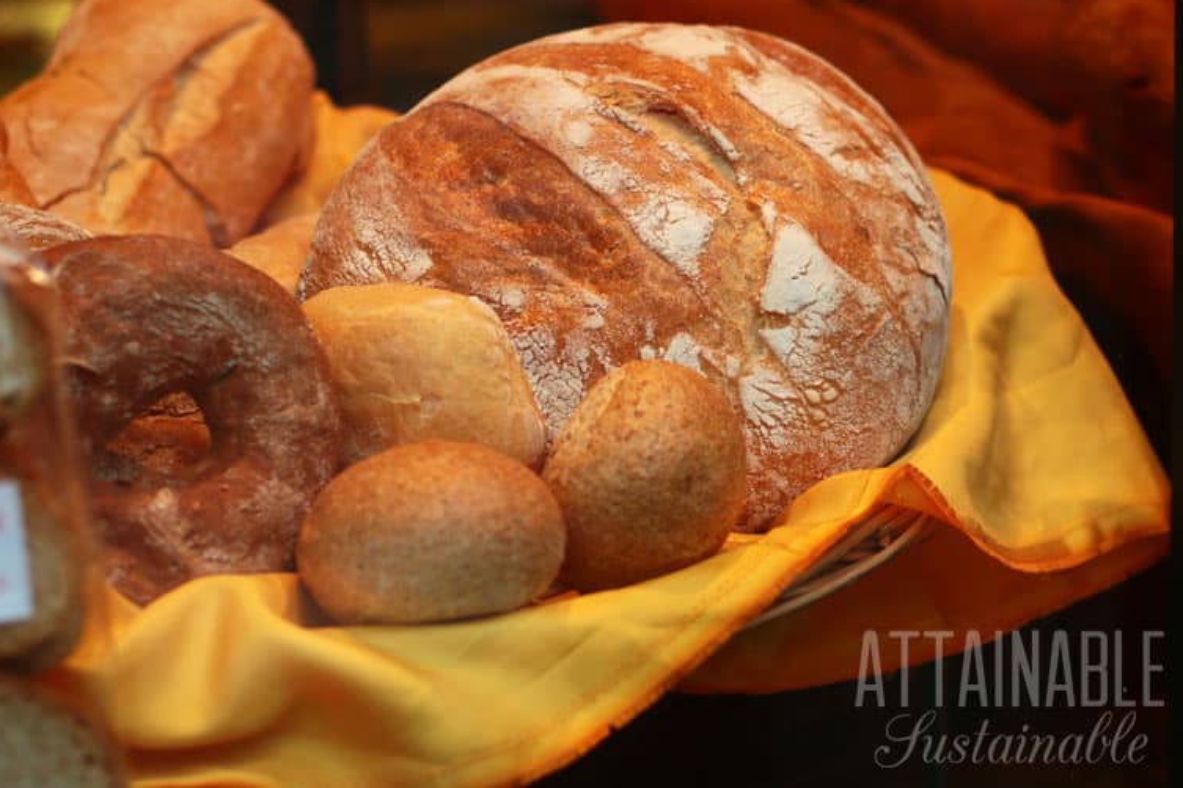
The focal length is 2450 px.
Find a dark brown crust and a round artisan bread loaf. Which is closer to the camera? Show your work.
Dark brown crust: at (236, 396), depth ≈ 82.8 cm
Round artisan bread loaf: at (673, 231), depth ≈ 94.4 cm
Comparison: 82.8 < 94.4
Answer: dark brown crust
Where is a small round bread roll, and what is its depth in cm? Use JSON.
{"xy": [429, 537], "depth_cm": 77.2}
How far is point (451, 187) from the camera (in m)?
0.97
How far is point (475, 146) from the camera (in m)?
0.98
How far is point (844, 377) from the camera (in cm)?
95.2
